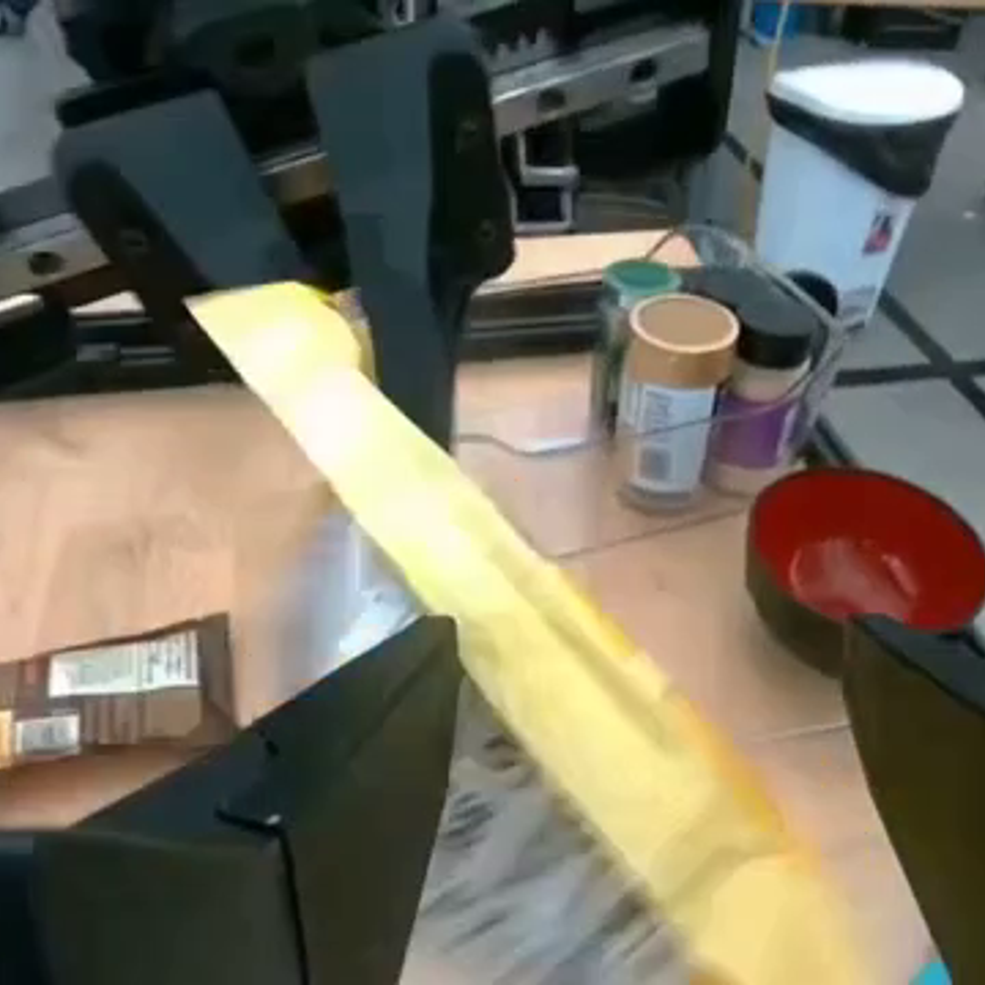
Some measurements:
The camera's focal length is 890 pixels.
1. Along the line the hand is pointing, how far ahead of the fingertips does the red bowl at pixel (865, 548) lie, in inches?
roughly 12.6 in
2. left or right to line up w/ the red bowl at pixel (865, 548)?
right
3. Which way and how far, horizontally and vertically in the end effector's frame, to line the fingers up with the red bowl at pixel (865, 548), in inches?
5.7 in to the right, 5.0 in down
